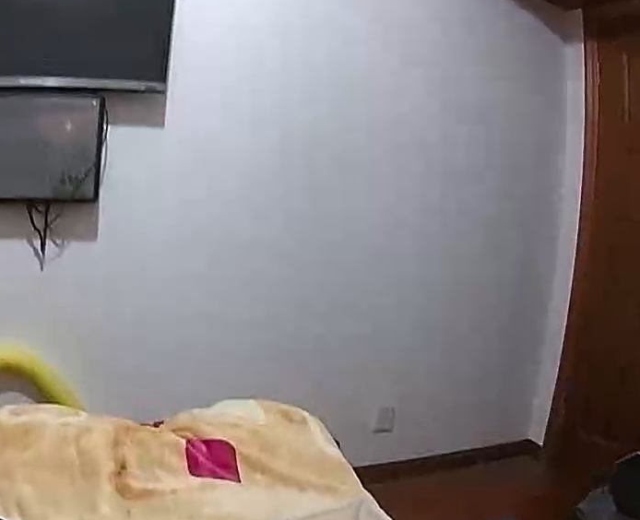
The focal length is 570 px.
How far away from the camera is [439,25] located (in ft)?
6.37

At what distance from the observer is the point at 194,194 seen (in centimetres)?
158.6

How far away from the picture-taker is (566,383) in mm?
2259

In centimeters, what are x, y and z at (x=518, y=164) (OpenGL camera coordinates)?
(80.2, 40.6, -218.2)

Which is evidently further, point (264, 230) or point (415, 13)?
point (415, 13)

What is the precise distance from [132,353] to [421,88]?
4.299 feet

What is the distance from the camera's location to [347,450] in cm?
193.3

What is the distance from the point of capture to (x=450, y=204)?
202.8 centimetres

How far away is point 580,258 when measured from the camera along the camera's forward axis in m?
2.26

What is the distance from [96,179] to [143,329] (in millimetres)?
454

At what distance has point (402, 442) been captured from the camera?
204.9cm

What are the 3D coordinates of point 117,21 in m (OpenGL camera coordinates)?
(-0.515, 0.665, -1.370)

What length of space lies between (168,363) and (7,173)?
71.6 cm

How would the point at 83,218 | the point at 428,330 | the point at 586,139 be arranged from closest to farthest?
the point at 83,218 < the point at 428,330 < the point at 586,139

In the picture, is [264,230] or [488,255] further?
[488,255]

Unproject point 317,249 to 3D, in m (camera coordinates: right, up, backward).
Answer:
(-0.007, 0.034, -1.789)

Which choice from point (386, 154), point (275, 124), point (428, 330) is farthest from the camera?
point (428, 330)

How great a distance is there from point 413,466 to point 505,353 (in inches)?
24.02

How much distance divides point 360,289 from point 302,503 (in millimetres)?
1150

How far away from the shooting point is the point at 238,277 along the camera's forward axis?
167.3 centimetres

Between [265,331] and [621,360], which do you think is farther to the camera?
[621,360]

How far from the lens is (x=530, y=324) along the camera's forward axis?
7.597 feet

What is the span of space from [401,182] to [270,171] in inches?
18.83
